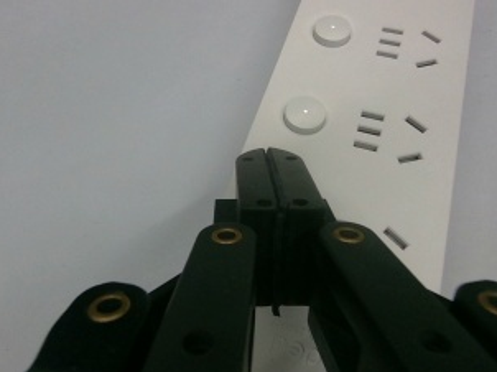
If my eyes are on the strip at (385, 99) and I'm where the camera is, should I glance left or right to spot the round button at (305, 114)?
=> Left.
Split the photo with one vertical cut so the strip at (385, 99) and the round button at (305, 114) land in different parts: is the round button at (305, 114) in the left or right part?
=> Left.
